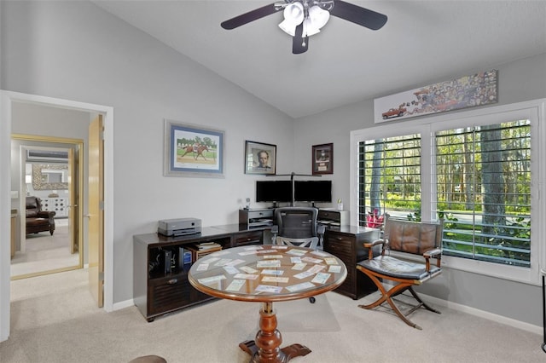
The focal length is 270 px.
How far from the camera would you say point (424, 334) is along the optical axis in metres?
2.48

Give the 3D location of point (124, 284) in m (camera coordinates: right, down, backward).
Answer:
(-1.67, 1.15, -3.05)

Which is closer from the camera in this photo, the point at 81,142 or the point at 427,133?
the point at 427,133

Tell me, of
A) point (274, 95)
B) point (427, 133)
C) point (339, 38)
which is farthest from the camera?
point (274, 95)

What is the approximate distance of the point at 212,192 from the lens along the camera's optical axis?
3840mm

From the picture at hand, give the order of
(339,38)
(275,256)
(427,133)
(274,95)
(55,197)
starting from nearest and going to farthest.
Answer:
(275,256), (339,38), (427,133), (274,95), (55,197)

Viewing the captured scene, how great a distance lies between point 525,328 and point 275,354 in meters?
2.47

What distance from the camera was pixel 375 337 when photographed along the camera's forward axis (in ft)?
7.96

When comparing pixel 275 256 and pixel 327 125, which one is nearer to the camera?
pixel 275 256

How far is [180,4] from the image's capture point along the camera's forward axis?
106 inches

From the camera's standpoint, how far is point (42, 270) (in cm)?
414

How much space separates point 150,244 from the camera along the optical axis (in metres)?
2.72

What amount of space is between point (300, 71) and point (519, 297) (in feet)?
11.0

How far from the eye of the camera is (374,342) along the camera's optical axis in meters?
2.33

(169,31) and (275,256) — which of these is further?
(169,31)

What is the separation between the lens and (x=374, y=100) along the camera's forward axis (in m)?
3.73

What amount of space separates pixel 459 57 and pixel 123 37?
142 inches

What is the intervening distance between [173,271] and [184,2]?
2772 millimetres

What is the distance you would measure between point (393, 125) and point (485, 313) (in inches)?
91.4

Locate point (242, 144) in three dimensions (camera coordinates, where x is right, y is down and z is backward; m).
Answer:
(-0.47, -0.57, -4.20)

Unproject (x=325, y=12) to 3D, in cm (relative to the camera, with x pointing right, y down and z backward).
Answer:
(36, -116, -187)

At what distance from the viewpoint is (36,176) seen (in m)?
7.71

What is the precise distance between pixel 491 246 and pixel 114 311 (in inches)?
158
